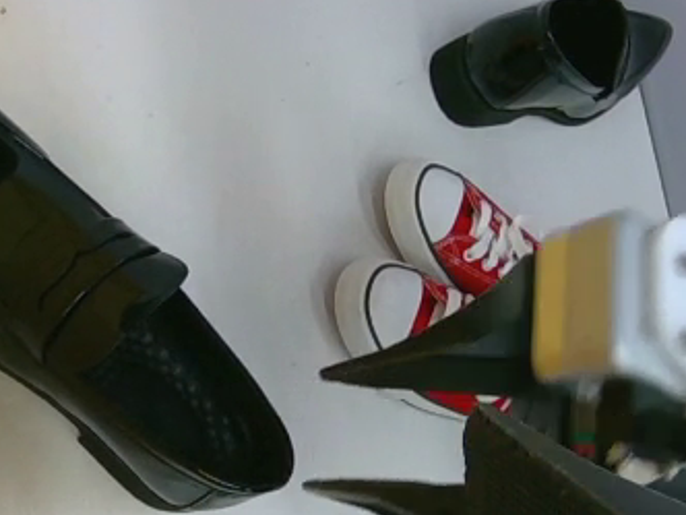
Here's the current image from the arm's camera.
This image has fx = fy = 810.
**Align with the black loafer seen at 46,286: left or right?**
Left.

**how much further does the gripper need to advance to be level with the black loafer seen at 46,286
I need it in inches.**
7.7 inches.

